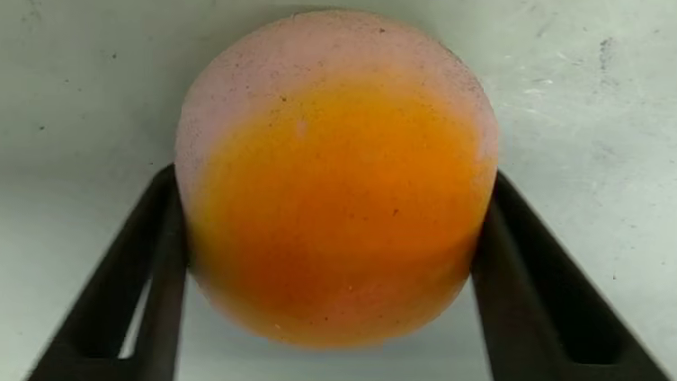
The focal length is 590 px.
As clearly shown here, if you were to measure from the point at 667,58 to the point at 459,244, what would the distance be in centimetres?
5.8

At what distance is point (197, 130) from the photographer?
103 mm

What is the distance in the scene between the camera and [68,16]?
10.8 centimetres

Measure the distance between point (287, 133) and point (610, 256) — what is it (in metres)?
0.092

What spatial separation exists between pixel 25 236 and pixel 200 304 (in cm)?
4.5

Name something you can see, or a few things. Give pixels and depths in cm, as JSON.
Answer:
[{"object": "round white bun", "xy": [336, 182], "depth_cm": 9.6}]

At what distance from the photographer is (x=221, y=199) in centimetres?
10.0

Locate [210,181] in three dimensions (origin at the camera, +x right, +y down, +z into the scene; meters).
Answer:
(-0.023, -0.002, 0.101)

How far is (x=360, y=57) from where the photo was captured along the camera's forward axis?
0.098 metres

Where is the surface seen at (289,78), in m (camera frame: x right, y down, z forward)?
(-0.008, -0.019, 0.097)

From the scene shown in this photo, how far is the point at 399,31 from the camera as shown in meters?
0.105

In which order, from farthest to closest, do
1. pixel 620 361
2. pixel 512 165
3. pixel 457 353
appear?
pixel 457 353, pixel 512 165, pixel 620 361

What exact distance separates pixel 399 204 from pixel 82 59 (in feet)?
0.225

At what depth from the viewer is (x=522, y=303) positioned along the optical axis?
0.095 meters

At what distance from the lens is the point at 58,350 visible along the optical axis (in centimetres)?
7.9

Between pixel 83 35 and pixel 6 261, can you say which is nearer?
pixel 83 35

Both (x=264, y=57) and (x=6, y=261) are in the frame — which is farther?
(x=6, y=261)

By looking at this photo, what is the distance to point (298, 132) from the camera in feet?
0.312
